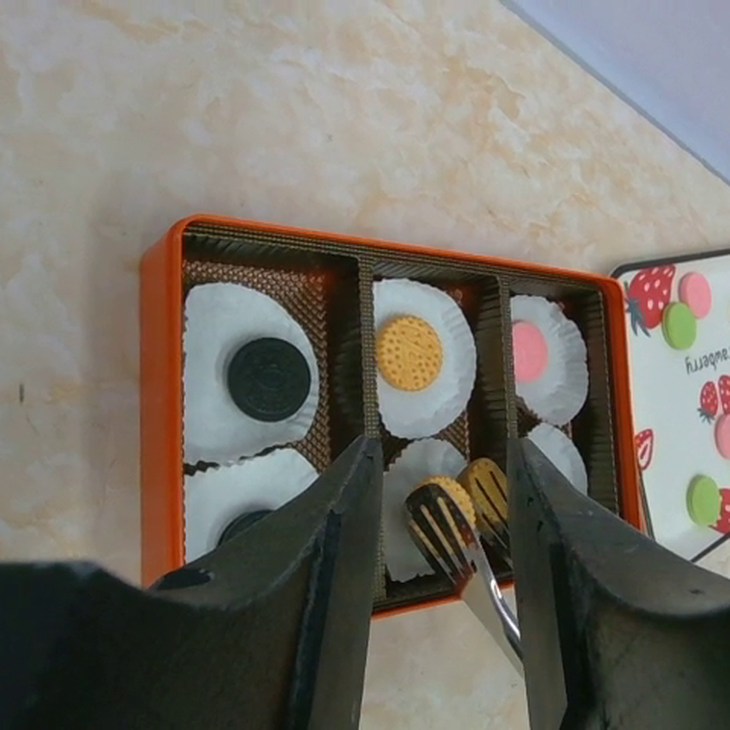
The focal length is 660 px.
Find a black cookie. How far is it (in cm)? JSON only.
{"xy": [268, 373], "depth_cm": 35.8}
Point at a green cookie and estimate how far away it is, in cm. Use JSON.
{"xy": [703, 493], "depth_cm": 60.8}
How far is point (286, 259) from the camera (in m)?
0.359
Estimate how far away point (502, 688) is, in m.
0.451
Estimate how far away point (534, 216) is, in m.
0.520
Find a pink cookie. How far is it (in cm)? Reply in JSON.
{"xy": [694, 288], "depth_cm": 63.6}
